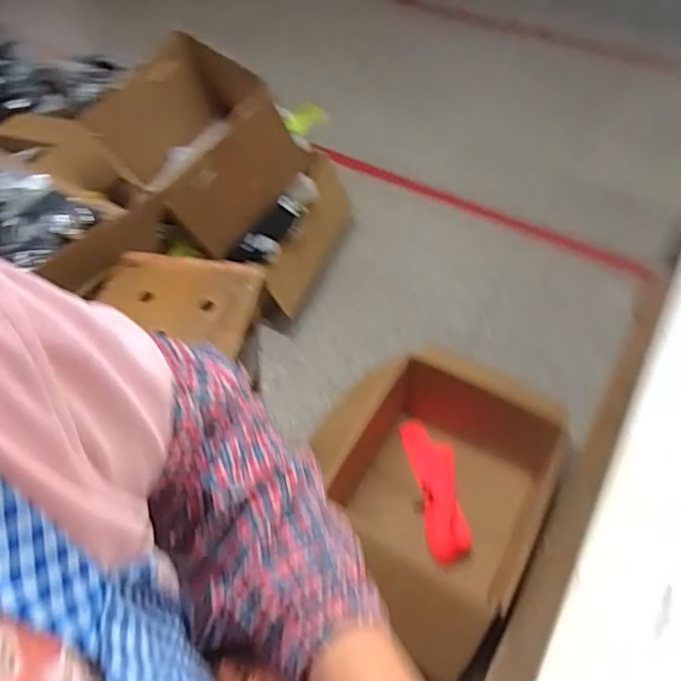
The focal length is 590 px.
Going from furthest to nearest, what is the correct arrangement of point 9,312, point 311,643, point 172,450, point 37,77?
1. point 37,77
2. point 172,450
3. point 311,643
4. point 9,312

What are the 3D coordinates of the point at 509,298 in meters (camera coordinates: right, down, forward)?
(0.438, -0.111, 1.557)

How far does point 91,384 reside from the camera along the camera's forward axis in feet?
0.720

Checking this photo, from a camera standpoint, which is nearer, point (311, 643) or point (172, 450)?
point (311, 643)

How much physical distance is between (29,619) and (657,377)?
2.189ft

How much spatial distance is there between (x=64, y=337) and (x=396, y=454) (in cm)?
122.0

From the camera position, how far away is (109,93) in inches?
63.45

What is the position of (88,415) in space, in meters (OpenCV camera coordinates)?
(-0.095, 0.028, 0.220)

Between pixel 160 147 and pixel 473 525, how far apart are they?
1.247 m

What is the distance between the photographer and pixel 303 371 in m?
1.562

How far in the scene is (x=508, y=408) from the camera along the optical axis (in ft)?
3.877

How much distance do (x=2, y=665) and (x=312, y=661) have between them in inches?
5.20

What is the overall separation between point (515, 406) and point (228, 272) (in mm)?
614

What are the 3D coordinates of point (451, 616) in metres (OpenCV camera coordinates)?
(0.210, 0.526, 1.166)

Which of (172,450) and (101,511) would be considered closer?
(101,511)

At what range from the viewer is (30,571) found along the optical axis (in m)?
0.180

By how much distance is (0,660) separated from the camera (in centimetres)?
16.1

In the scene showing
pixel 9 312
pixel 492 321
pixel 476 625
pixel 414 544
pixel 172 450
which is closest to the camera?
pixel 9 312

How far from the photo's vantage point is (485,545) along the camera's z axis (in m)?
1.203

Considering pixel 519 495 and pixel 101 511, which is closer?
pixel 101 511

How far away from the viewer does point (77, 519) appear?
19.8cm

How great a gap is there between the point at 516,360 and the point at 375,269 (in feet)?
1.430

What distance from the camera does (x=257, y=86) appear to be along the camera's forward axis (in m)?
1.232
